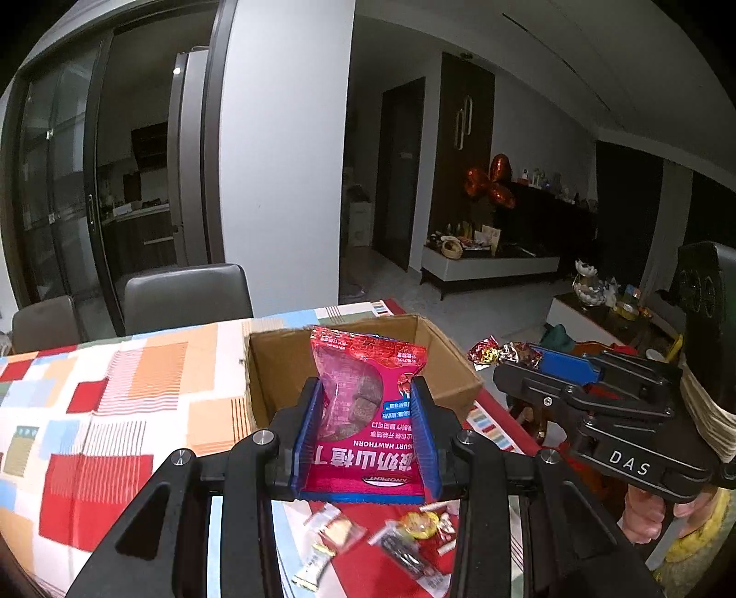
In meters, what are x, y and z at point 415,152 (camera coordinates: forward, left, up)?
(2.471, -0.506, 1.595)

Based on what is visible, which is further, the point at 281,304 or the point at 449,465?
the point at 281,304

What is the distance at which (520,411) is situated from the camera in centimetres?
53.9

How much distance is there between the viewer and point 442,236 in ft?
7.602

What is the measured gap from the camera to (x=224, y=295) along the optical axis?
653 millimetres

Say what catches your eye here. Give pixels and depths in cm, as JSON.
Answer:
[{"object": "red packet", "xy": [363, 409], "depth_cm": 10.7}]

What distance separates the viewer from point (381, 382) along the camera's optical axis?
0.114 metres

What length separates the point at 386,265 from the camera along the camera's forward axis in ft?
10.247

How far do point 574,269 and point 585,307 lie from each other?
2.307 meters

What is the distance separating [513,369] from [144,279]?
80.1 centimetres

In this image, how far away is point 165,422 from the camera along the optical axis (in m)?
0.345

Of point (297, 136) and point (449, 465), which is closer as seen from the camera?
point (449, 465)

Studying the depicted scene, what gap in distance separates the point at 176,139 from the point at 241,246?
2.456 ft

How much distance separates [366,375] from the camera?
0.380ft

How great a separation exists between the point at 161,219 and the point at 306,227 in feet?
7.739

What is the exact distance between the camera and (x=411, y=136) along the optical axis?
2.472 meters

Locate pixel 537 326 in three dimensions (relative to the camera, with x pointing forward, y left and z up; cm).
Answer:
(214.0, -151.0, -12.2)

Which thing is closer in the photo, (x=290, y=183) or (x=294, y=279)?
(x=290, y=183)
